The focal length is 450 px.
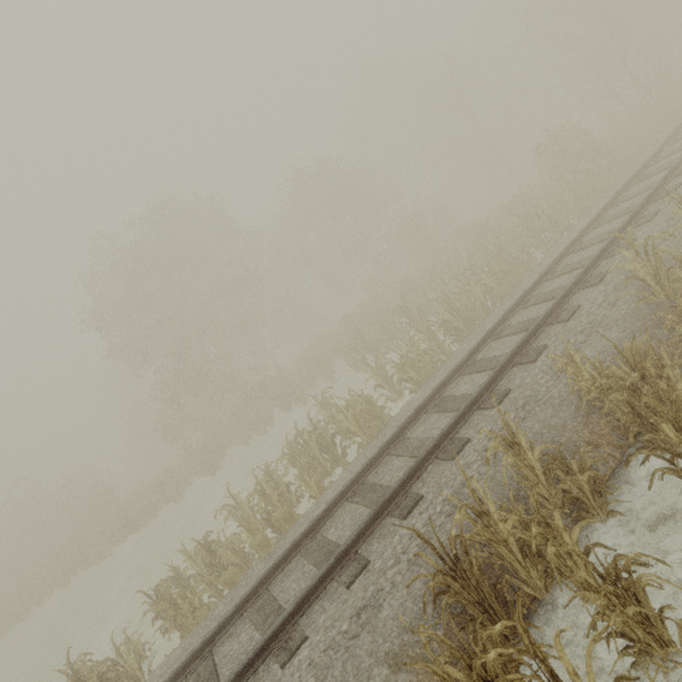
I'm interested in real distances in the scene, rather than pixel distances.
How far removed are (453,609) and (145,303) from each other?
22.8m

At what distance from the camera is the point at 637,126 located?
23.1 meters

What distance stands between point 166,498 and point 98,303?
42.8ft

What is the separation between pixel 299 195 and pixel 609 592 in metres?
29.9

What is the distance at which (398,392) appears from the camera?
44.9ft

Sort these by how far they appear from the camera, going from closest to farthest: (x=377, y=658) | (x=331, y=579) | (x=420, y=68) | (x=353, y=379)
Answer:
(x=377, y=658) < (x=331, y=579) < (x=353, y=379) < (x=420, y=68)

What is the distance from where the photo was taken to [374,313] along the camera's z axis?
1031 inches

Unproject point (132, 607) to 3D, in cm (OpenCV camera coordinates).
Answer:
(-726, 923, 1519)

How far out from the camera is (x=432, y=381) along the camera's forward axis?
37.5ft

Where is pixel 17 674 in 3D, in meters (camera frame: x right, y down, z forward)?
(-13.77, 14.15, 18.26)

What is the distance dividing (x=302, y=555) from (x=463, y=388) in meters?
4.44

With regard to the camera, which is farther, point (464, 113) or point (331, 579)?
point (464, 113)

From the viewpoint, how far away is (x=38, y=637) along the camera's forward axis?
69.8 ft

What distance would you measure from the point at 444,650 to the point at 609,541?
2223 mm

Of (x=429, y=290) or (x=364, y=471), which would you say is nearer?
(x=364, y=471)

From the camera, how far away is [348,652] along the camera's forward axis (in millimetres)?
5360

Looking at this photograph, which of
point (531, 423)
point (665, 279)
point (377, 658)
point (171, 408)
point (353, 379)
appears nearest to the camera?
point (377, 658)

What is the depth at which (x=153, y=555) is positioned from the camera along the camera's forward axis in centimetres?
1899

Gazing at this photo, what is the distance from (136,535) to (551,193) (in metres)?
26.5

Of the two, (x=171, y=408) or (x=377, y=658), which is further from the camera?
(x=171, y=408)

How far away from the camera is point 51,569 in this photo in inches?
1001
